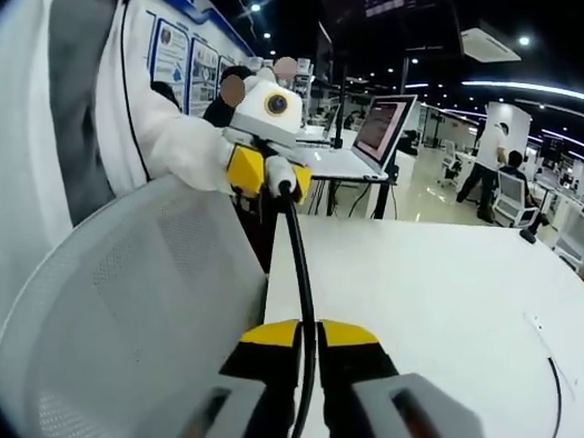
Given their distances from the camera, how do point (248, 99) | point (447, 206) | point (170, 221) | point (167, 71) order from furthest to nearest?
1. point (447, 206)
2. point (167, 71)
3. point (170, 221)
4. point (248, 99)

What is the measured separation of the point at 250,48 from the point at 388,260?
5.07 meters

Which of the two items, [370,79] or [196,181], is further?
[370,79]

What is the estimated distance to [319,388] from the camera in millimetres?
245

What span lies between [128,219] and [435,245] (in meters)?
0.69

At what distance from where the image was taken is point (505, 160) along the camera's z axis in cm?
214.4

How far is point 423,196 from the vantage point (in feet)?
10.76

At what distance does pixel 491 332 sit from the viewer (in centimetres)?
28.5

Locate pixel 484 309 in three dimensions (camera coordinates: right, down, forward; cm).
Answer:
(40.1, 19.7, 34.3)

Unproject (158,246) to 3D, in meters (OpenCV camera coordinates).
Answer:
(-0.152, 0.031, 0.234)

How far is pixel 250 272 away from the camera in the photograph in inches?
15.99

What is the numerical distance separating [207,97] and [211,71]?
1.325 feet

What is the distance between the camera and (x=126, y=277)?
0.18 metres

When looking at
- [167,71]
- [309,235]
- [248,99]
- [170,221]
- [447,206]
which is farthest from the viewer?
[447,206]

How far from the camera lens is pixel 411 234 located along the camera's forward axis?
62.6 centimetres

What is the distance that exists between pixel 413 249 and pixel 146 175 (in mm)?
605

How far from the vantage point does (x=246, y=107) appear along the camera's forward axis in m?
0.22

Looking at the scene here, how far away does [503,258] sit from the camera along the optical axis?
1.666 feet

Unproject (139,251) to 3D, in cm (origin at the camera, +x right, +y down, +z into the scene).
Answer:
(-16.1, 3.4, 20.7)

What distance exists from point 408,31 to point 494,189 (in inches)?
128.47

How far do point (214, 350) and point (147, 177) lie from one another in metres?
0.25

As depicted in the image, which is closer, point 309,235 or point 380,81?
point 309,235

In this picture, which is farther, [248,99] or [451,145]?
[451,145]
